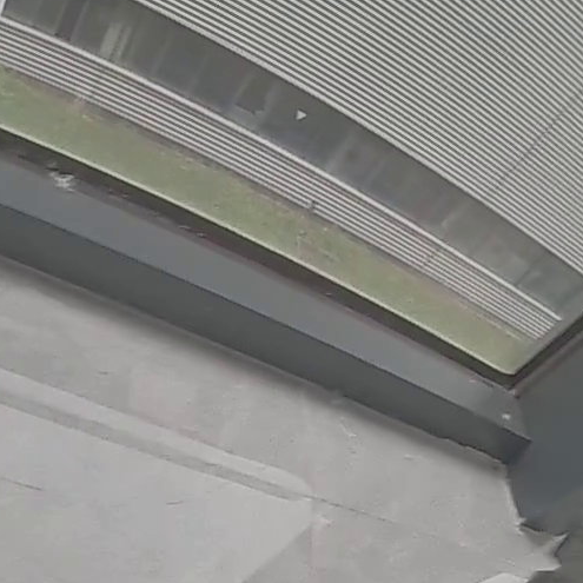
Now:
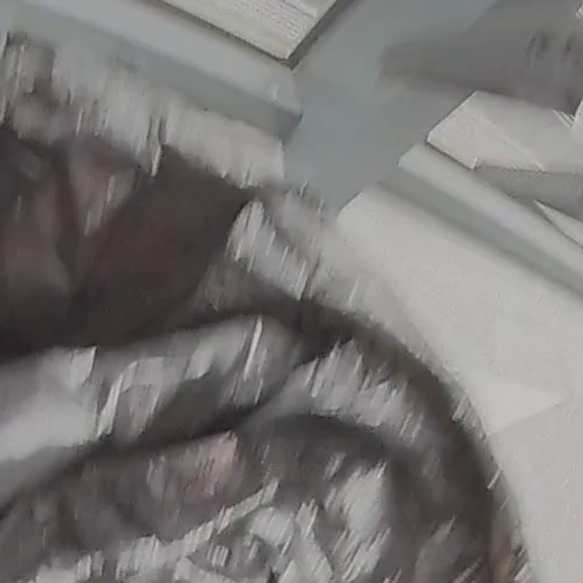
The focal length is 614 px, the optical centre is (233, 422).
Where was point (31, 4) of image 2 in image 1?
[305, 335]
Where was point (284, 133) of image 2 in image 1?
[509, 458]
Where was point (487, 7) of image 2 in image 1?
out of view
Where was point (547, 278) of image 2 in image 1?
out of view
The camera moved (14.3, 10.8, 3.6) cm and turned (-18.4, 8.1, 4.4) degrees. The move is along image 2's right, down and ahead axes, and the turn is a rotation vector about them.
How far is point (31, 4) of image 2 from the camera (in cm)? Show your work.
Match in image 1: (305, 335)
Lens distortion: too large to triangulate
Depth by eye ≈ 42.5 cm
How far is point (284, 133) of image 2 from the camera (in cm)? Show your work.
Match in image 1: (509, 458)
Lens distortion: too large to triangulate
Depth by eye ≈ 58.9 cm
